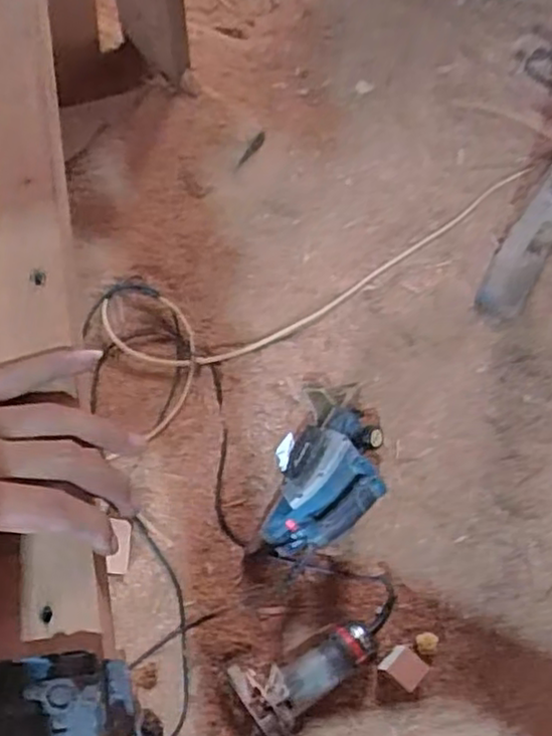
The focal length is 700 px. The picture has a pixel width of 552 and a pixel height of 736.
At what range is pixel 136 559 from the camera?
1124 mm

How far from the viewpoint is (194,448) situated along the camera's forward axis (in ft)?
3.983

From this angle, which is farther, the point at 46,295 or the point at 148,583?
the point at 148,583

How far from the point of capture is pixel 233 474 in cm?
120.3

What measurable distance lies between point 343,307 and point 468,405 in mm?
283

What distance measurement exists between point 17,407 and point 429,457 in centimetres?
98.2

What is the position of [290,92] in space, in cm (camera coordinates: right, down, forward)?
(1.8, -53.3, 151.4)

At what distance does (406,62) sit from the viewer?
5.006 ft

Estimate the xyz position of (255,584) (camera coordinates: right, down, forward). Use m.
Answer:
(-0.035, 0.361, 1.122)

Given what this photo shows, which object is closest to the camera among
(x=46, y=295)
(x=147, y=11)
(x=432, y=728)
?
(x=46, y=295)

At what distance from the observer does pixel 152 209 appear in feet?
4.416

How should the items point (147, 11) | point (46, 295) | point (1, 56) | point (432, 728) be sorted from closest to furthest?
point (46, 295) → point (1, 56) → point (432, 728) → point (147, 11)

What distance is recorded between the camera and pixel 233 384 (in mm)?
1274

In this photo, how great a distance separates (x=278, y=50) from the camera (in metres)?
1.560

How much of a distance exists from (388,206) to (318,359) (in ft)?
1.059

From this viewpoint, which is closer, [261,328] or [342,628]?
[342,628]

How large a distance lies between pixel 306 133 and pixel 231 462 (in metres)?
0.675

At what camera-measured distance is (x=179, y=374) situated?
4.159ft

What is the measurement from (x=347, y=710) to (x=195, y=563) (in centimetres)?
33.9

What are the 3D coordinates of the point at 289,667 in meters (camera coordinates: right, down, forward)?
(0.019, 0.465, 1.035)

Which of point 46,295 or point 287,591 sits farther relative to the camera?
point 287,591

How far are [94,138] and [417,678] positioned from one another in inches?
42.17

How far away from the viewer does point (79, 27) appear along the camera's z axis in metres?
1.240
